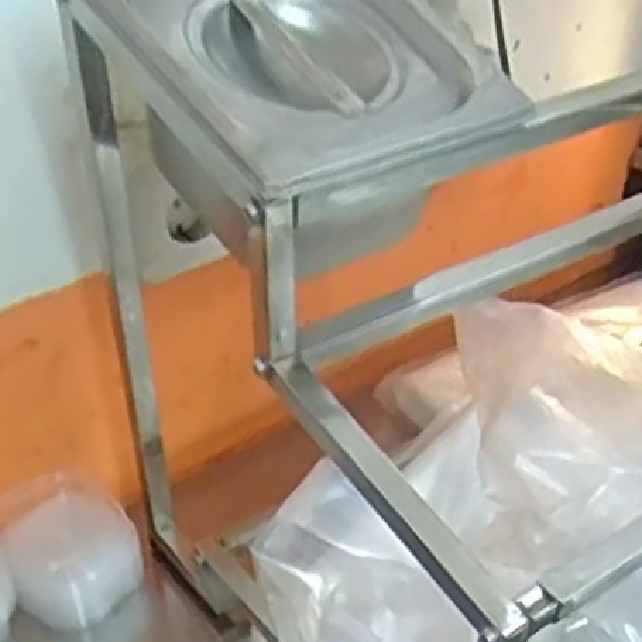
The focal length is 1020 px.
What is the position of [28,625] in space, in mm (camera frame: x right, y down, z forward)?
(-205, 215, 705)

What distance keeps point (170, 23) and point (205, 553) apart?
33.4cm

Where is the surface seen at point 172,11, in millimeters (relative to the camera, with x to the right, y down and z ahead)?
(-66, -138, 509)

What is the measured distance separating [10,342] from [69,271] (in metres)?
0.06

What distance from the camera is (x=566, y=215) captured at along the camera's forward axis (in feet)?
3.40

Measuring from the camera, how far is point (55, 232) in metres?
0.66

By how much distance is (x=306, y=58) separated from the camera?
0.52 meters

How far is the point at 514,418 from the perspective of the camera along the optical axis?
61.6cm

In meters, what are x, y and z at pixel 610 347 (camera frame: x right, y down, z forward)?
(0.189, 0.018, 0.655)

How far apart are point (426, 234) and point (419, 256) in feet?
0.06

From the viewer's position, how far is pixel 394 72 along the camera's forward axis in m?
0.52

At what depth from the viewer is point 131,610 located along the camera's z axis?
747 mm

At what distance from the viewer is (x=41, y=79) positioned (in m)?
0.61

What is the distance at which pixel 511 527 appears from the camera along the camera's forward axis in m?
0.56

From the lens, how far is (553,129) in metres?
0.52
